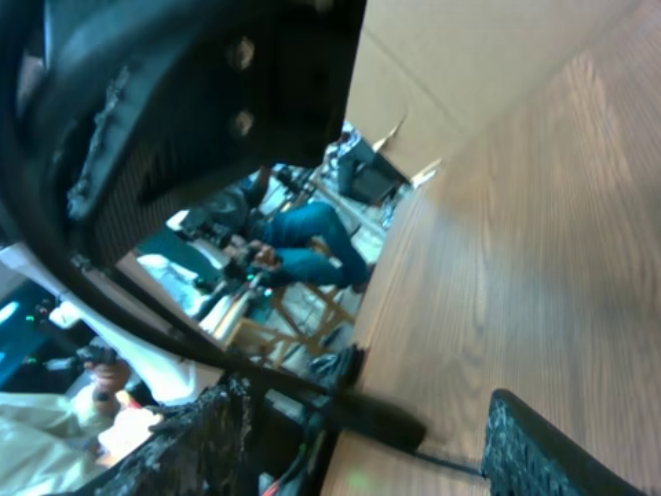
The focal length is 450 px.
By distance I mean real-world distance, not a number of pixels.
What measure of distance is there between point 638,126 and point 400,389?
350mm

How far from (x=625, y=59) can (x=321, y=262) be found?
1.703 metres

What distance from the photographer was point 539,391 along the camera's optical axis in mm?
303

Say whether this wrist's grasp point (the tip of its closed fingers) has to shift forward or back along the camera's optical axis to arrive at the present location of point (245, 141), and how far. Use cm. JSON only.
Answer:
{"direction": "forward", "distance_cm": 3.8}

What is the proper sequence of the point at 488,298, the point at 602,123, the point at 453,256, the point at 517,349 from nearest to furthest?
the point at 517,349
the point at 488,298
the point at 602,123
the point at 453,256

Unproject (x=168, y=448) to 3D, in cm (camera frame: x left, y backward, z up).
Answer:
(2.4, -6.8, -2.9)

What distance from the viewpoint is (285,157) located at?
153mm

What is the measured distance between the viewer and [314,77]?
0.138 metres

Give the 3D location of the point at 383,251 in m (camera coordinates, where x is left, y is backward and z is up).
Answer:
(-0.095, -0.784, -0.006)

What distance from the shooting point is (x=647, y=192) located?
33.7 cm

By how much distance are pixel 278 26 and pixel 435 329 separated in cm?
39.4

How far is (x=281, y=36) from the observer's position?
0.429ft

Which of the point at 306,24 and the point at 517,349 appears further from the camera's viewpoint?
the point at 517,349

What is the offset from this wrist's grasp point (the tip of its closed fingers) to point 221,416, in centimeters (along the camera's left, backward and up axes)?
(2.7, 1.4, 0.5)

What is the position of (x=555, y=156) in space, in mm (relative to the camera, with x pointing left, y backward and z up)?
(-264, -501, 107)

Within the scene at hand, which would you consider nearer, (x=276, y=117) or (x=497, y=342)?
(x=276, y=117)

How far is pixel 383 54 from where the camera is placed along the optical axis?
750 millimetres

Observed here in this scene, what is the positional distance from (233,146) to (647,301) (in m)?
0.284

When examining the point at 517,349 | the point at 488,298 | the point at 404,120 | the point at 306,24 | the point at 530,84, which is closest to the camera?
the point at 306,24

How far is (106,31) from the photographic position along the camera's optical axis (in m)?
0.094

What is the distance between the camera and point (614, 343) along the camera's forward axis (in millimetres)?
275

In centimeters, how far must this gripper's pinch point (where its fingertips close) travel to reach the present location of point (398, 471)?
32.2

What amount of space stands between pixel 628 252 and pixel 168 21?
340 millimetres

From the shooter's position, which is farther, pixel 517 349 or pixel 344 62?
pixel 517 349

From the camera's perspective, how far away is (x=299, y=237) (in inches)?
85.38

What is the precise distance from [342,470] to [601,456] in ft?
0.888

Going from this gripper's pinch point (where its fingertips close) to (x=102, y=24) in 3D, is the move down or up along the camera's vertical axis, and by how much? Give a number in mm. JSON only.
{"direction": "up", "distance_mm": 80}
